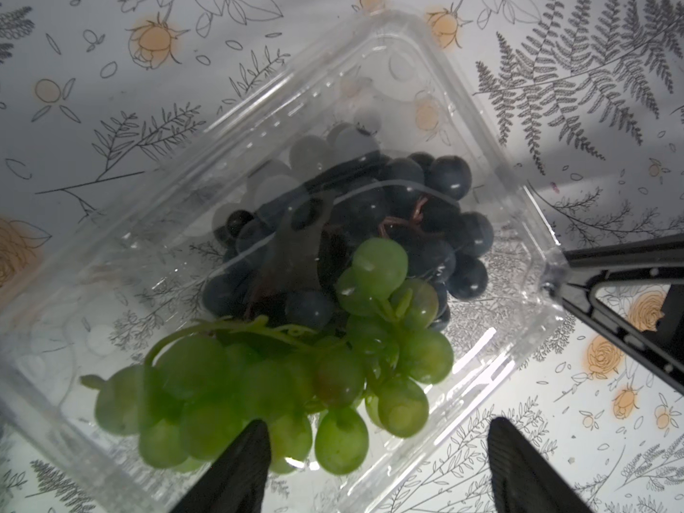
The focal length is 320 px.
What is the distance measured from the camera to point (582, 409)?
20.2cm

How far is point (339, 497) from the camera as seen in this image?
7.47 inches

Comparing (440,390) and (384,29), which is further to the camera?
(440,390)

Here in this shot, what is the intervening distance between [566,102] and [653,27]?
0.075 meters

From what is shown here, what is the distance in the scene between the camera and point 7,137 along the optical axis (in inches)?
6.06

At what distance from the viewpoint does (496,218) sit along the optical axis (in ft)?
0.595

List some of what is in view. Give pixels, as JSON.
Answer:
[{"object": "clear container", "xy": [107, 310]}]

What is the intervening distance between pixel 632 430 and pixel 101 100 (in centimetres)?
36.0

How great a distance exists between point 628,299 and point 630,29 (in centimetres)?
15.7

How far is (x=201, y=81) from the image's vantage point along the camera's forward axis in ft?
0.519

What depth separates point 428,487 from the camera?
195mm

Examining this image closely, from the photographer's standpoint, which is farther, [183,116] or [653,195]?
[653,195]

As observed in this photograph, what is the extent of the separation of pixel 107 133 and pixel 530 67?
8.59 inches

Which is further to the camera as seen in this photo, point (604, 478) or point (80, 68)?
point (604, 478)

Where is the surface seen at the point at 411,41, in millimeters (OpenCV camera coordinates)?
(37, -106, 165)

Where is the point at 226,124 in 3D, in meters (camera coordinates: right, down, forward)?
(-0.054, -0.060, 0.161)

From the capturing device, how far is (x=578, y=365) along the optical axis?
0.198 meters

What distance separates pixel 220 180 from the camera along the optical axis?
164 mm
